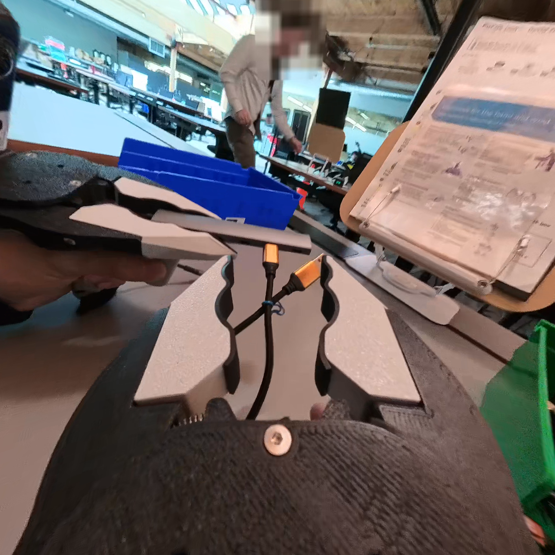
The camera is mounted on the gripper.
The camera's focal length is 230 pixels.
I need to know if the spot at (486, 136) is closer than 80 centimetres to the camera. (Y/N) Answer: Y
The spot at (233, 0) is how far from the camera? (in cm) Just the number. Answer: 401.2
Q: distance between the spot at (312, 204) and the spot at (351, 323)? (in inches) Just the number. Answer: 187.6
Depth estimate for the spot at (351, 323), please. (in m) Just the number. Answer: 0.084
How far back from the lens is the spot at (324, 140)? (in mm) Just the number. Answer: 1888
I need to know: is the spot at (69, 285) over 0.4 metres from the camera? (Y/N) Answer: N
